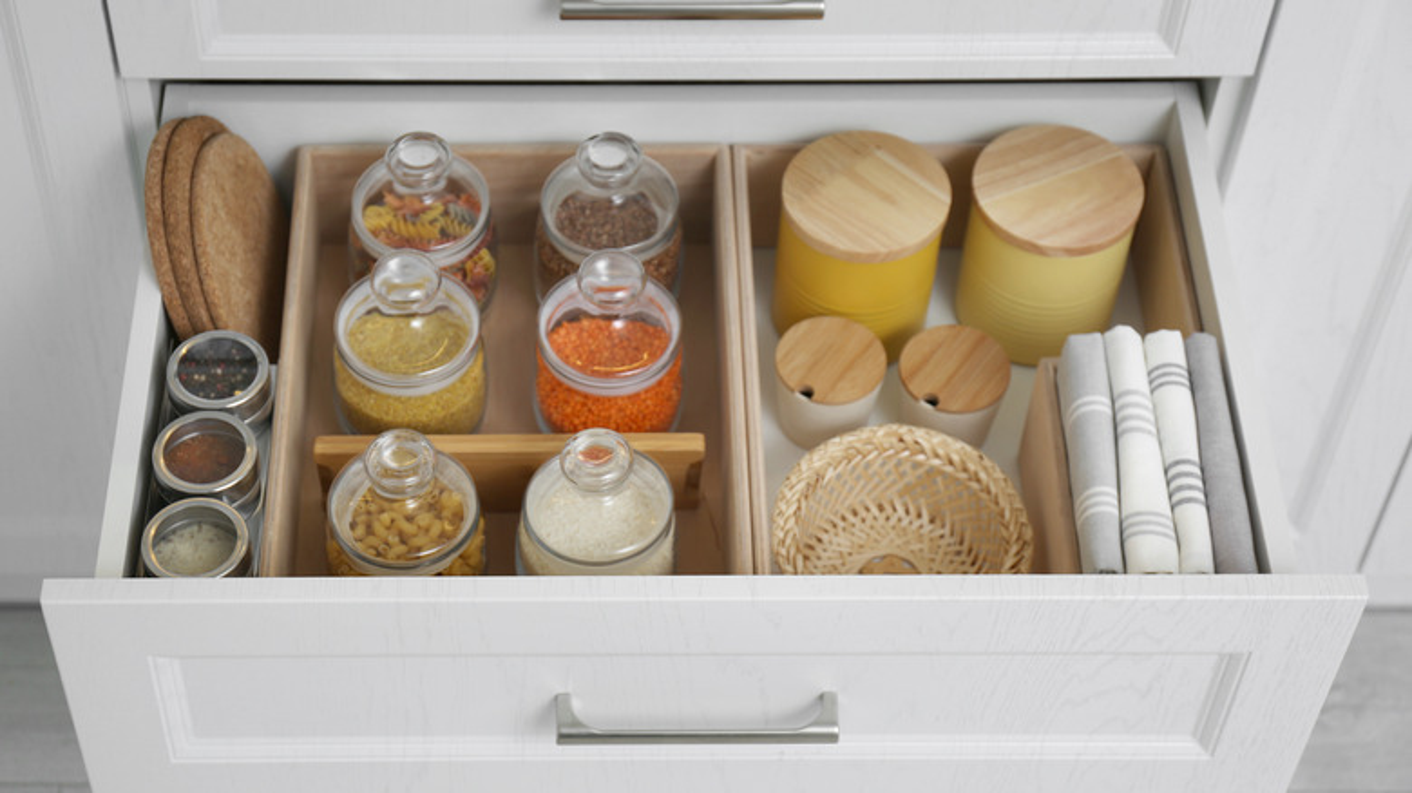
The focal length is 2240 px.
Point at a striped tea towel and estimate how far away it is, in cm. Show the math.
Pixel: (1139, 460)
Edges: (1121, 326), (1154, 571)
Size in pixels = √((1154 - 1121)² + (571 - 326)²) = 247 px
Physical size ≈ 14.9 cm
Distance from the camera = focal length · physical size / size in pixels = 2240 · 14.9 / 247 = 135.1 cm
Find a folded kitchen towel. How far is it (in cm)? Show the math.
Pixel: (1179, 448)
Edges: (1161, 332), (1199, 571)
Size in pixels = √((1199 - 1161)² + (571 - 332)²) = 242 px
Physical size ≈ 14.8 cm
Distance from the camera = focal length · physical size / size in pixels = 2240 · 14.8 / 242 = 137.0 cm
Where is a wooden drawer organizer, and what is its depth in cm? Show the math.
Pixel: (509, 355)
Edges: (281, 352), (737, 355)
Size in pixels = √((737 - 281)² + (355 - 352)²) = 456 px
Physical size ≈ 30.6 cm
Distance from the camera = focal length · physical size / size in pixels = 2240 · 30.6 / 456 = 150.3 cm
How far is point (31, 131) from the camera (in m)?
1.484
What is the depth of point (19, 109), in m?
1.471
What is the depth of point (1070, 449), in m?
1.393
